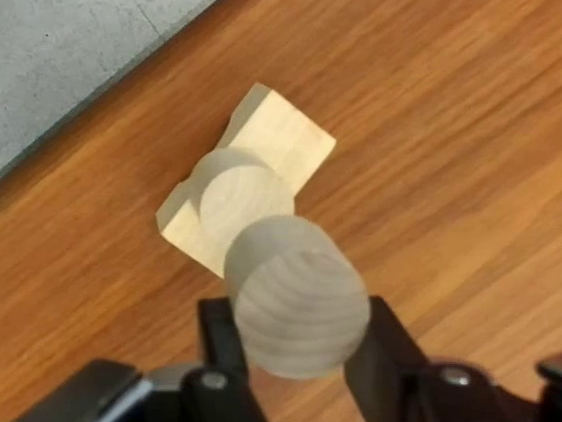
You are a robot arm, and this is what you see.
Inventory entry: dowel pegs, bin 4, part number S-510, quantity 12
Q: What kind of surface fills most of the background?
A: a brown wood-grain surface
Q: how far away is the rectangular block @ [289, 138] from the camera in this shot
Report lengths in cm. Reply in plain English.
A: It's roughly 24.6 cm from the lens.
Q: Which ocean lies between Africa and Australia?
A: the Indian Ocean
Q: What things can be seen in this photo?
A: two pale cylinders, a pale block, black gripper fingers, a grey slab-like surface
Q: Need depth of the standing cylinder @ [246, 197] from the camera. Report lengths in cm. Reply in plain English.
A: Depth: 21.7 cm.
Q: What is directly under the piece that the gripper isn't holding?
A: a pale rectangular block
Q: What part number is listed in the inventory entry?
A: The part number listed is S-510.
